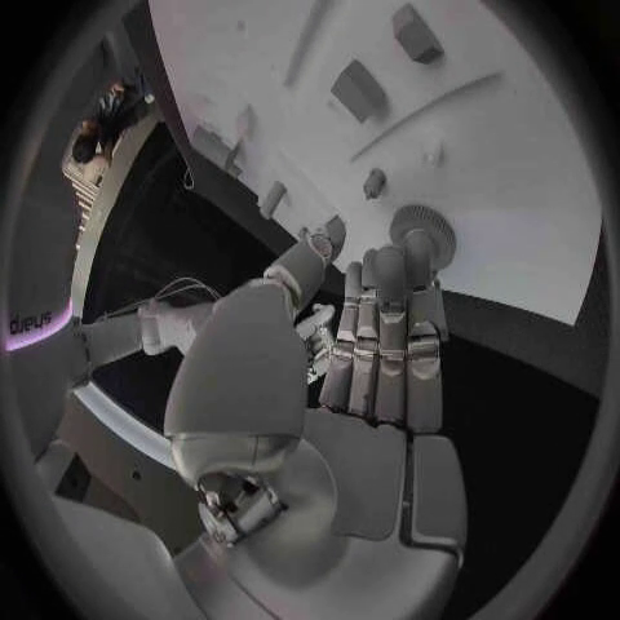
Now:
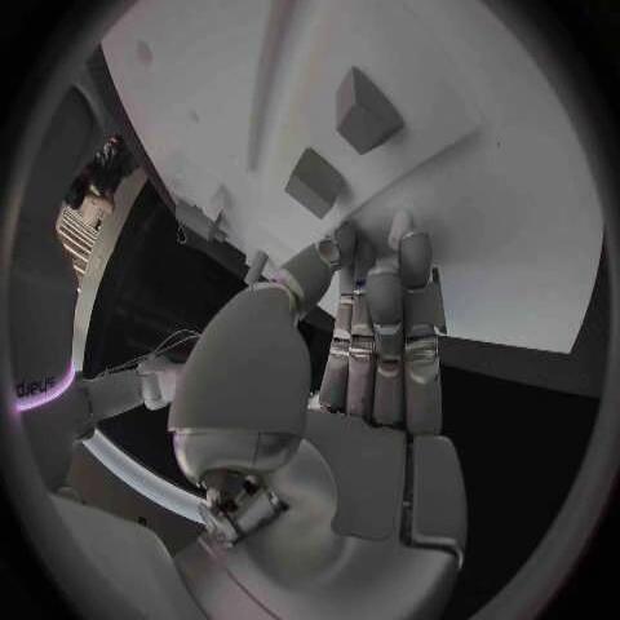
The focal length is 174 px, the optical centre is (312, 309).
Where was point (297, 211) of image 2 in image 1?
[329, 130]
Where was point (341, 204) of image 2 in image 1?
[377, 122]
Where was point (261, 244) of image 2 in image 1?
[280, 177]
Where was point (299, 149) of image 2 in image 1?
[346, 59]
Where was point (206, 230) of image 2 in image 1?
[222, 159]
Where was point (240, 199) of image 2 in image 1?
[267, 121]
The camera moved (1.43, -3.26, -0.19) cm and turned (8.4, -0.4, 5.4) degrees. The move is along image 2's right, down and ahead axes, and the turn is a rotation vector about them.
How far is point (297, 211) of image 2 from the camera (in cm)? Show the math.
In image 1: (329, 130)
Lens distortion: too large to triangulate
Estimated depth ≈ 11.6 cm
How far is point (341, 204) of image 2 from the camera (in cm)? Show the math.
In image 1: (377, 122)
Lens distortion: too large to triangulate
Estimated depth ≈ 8.9 cm
